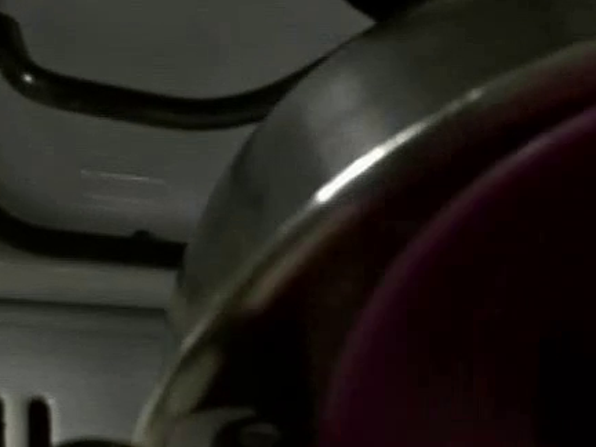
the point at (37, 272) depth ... 25.5 cm
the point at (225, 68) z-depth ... 25.3 cm
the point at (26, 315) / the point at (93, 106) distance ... 7.8 cm
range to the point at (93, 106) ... 20.3 cm
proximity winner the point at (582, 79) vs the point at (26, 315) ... the point at (582, 79)
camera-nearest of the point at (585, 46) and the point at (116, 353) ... the point at (585, 46)
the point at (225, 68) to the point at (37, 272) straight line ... 7.0 cm
